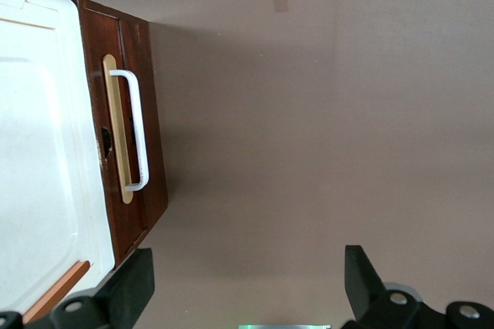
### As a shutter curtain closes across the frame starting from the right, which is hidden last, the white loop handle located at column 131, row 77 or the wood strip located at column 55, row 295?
the wood strip

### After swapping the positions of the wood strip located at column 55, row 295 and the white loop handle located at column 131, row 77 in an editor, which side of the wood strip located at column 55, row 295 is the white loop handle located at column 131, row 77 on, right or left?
left

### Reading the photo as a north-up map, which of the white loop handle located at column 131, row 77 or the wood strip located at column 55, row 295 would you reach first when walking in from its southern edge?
the wood strip

